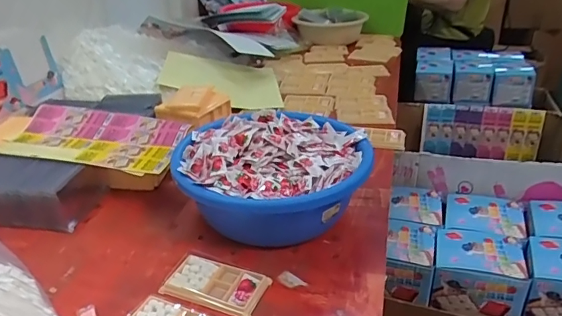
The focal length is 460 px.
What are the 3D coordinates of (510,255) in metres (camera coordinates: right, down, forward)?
(0.466, 0.198, 0.943)

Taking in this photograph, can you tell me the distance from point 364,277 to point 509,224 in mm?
545

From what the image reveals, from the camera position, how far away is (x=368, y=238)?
74.3 cm

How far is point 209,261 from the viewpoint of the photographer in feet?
2.22

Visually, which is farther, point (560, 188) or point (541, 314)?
point (560, 188)

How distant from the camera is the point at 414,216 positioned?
107.0 cm

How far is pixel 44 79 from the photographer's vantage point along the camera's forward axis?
1.12m

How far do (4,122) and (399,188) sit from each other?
3.042ft

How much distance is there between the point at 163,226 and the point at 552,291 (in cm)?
73.6

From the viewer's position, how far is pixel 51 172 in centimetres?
81.1

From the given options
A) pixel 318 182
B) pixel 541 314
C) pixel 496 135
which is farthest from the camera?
pixel 496 135

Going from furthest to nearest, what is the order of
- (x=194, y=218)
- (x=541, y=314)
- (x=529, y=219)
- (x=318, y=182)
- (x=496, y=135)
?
(x=496, y=135) > (x=529, y=219) > (x=541, y=314) > (x=194, y=218) > (x=318, y=182)

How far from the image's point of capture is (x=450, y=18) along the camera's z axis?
2.27 meters

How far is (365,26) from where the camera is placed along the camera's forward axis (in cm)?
175.2

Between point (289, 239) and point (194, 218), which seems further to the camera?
point (194, 218)

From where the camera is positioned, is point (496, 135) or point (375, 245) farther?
point (496, 135)

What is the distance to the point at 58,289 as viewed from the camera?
644mm

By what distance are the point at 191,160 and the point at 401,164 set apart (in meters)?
0.63

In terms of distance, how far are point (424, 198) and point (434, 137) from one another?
388mm

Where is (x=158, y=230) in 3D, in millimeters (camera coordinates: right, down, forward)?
(-208, 122, 771)

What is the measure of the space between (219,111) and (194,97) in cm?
7.4

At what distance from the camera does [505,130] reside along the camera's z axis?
1.41m

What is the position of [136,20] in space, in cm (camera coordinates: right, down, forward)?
(-47.6, -45.0, 151.9)
